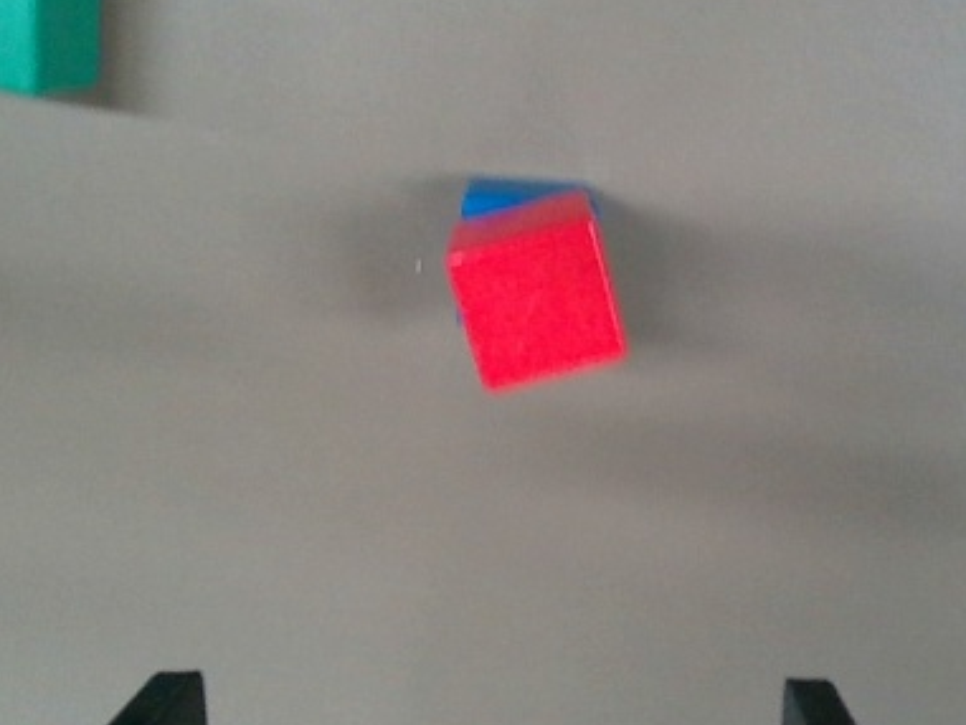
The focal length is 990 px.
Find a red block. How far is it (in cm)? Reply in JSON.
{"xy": [538, 302], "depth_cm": 32.1}
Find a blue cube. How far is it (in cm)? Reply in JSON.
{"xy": [518, 193], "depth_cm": 37.9}
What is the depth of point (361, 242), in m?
0.405
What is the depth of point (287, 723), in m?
0.480
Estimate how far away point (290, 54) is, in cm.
38.0
